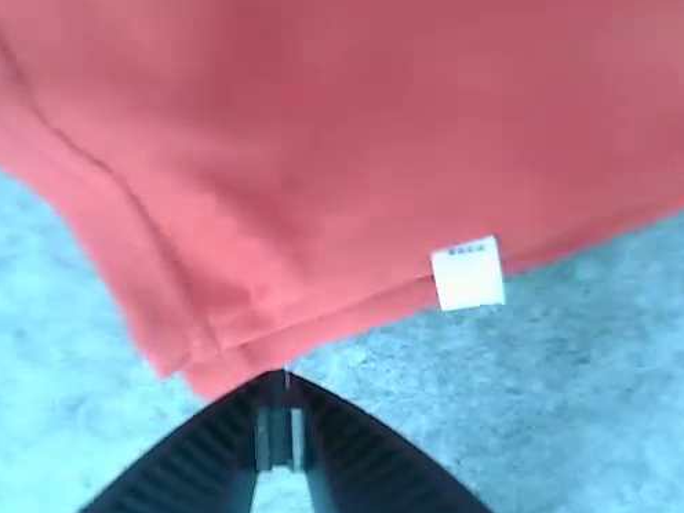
Given the shirt at 367,119 and the surface at 397,364, return the one farther from the camera. Answer: The surface at 397,364
Can you tell if the surface at 544,426 is closer to the camera than the white tag at 466,275? Answer: No
Which is closer to the camera if you compare the surface at 31,26 and the surface at 359,251? Answer: The surface at 31,26
How far does the camera sit from the surface at 196,283? Answer: 16.0 cm
